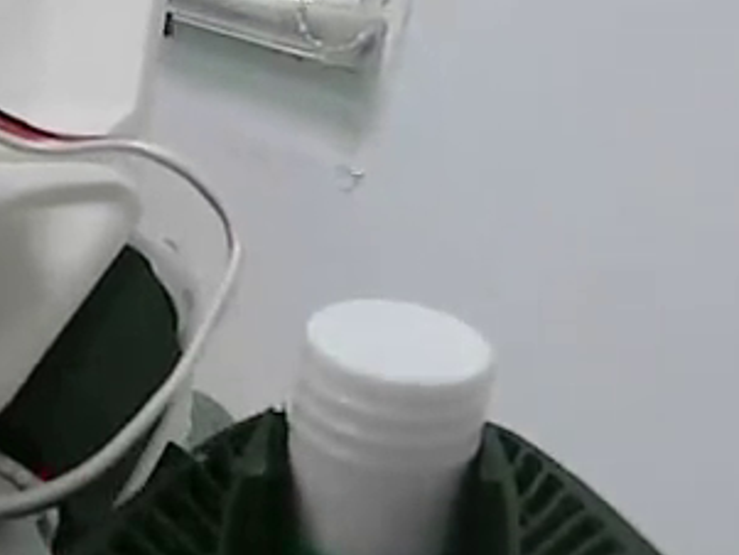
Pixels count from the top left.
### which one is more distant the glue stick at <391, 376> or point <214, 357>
point <214, 357>

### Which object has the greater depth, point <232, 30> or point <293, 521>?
point <232, 30>

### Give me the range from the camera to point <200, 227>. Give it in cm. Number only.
72.2

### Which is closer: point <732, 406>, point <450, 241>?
point <732, 406>

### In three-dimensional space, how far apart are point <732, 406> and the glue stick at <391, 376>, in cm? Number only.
38.3

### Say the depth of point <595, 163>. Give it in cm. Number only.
51.1

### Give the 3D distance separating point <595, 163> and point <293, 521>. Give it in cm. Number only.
41.0

